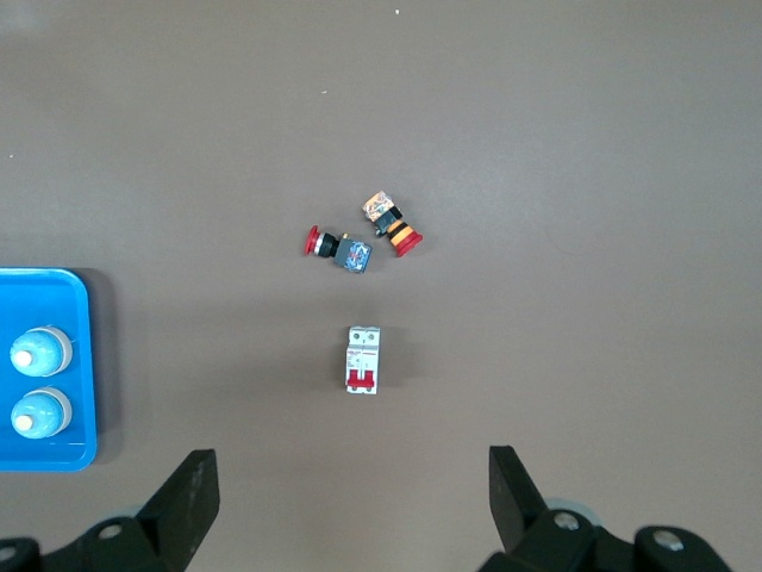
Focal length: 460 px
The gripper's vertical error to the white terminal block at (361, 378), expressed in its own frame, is 8.6 cm down.
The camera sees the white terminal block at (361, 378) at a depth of 52.9 cm.
